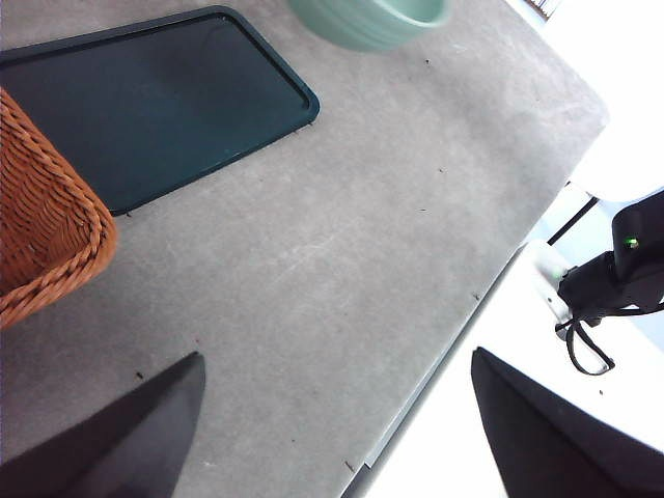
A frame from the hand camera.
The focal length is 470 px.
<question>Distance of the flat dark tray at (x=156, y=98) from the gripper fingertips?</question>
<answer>37.3 cm</answer>
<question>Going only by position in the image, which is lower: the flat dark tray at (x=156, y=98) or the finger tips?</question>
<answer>the finger tips</answer>
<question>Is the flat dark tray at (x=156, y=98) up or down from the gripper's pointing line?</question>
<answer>up</answer>
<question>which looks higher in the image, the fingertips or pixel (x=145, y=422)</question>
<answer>the fingertips</answer>
